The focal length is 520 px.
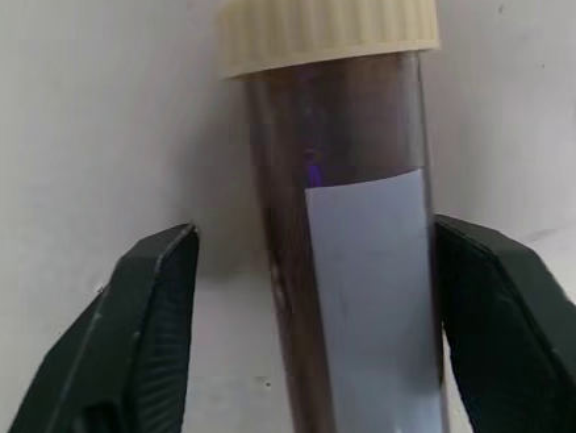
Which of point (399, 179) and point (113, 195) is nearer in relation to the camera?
point (399, 179)

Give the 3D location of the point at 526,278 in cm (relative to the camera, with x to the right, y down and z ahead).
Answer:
(3.2, 0.8, 7.2)

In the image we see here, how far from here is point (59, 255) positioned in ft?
0.34

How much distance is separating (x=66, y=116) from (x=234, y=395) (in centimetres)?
6.4

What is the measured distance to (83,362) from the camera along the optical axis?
0.06 m

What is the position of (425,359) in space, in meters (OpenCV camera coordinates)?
(0.022, 0.023, 0.086)

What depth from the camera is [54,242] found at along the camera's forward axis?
0.10 metres

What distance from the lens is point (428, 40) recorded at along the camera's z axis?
78 millimetres

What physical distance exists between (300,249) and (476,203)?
0.04 m

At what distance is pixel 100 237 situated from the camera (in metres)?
0.10

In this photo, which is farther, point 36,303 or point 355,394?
point 36,303

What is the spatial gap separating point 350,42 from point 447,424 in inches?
2.68

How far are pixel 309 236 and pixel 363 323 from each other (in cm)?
1.6

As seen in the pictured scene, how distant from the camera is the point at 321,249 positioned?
80mm

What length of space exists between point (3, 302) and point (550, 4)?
123mm

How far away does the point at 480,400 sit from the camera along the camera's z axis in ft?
0.28

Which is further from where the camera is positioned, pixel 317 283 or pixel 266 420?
pixel 266 420

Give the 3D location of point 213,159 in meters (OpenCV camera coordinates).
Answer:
(-0.014, -0.011, 0.099)

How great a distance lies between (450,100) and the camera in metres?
0.10

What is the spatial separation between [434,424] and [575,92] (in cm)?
6.6

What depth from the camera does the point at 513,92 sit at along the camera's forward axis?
0.320 feet
